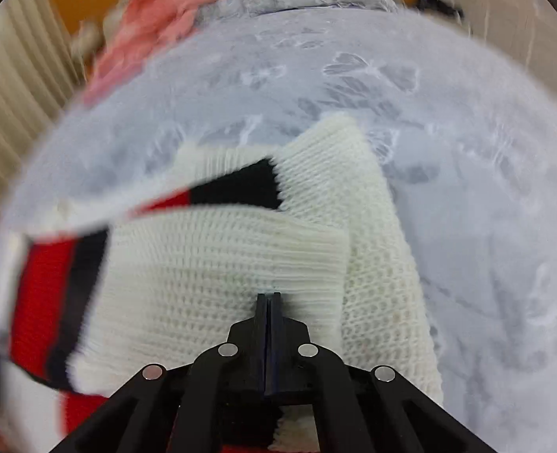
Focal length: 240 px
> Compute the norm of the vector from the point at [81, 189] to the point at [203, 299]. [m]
I get 0.248 meters.
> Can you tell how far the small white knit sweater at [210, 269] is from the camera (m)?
0.116 meters.
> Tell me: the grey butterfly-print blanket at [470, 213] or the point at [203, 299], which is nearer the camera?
The point at [203, 299] sits closer.
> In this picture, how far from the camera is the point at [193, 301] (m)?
Maybe 0.113 meters.
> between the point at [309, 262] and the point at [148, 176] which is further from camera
The point at [148, 176] is further away.
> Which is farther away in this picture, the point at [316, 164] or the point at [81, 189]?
The point at [81, 189] is deeper.
